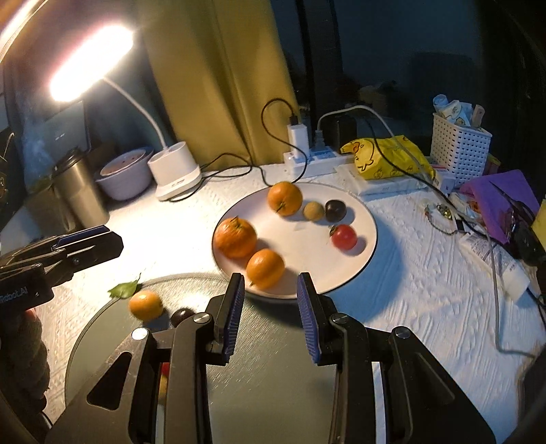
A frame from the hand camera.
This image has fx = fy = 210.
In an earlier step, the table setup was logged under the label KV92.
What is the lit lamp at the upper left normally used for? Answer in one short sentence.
It is used to light up the area around it.
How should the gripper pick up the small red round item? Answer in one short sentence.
Grip it gently around its sides so that it isn't squashed.
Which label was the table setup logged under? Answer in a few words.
Label KV92
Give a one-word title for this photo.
Tabletop
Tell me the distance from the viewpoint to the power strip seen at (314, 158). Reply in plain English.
Along the camera's viewing axis, the power strip seen at (314, 158) is 35.3 cm out.
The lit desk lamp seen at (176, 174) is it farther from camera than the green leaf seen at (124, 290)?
yes
